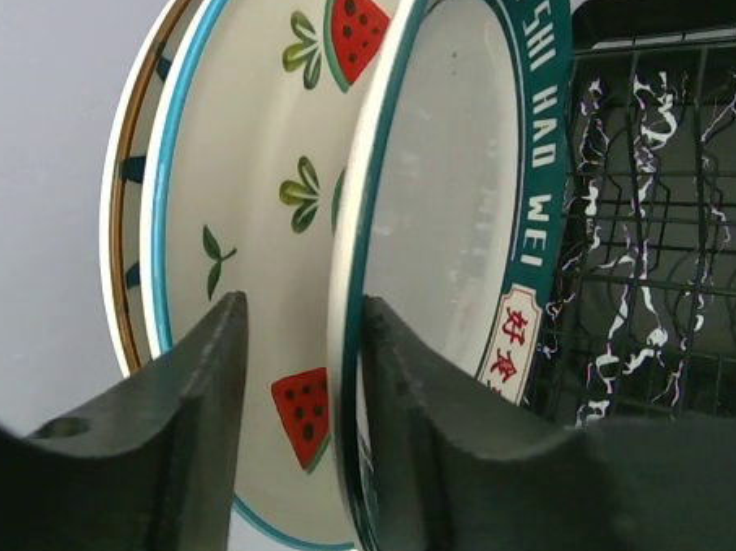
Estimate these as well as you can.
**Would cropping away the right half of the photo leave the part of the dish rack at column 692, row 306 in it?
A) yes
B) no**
B

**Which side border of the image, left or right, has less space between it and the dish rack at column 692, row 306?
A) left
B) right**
B

